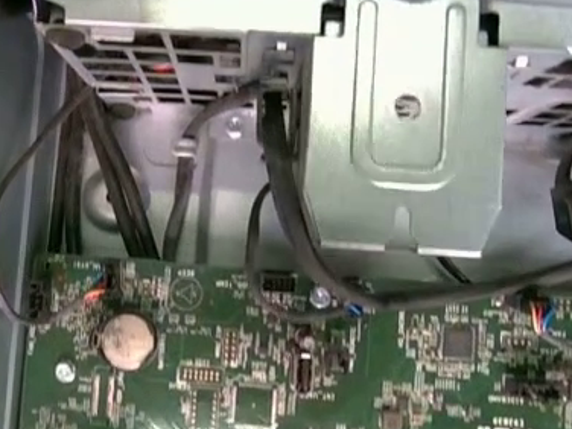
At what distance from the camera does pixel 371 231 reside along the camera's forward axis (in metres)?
0.150

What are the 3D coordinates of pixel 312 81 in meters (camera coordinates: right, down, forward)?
(0.006, -0.033, 0.151)

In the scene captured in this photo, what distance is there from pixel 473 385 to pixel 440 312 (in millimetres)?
29

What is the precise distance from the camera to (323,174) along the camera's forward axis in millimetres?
150

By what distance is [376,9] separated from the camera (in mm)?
153

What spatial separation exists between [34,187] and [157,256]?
5.5cm

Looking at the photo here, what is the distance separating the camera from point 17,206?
8.17 inches

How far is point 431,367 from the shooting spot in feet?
0.761

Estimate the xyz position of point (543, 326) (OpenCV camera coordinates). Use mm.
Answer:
(87, 38, 216)

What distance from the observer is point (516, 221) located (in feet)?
0.827

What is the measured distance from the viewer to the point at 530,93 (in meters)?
0.200

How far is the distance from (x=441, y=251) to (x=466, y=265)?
0.101m

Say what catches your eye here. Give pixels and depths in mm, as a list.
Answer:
- coin battery (127, 338): 218 mm
- metal drive cage (405, 60): 153 mm
- green board (443, 356): 233 mm

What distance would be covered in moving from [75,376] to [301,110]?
0.136m

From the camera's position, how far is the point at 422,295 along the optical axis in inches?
8.83
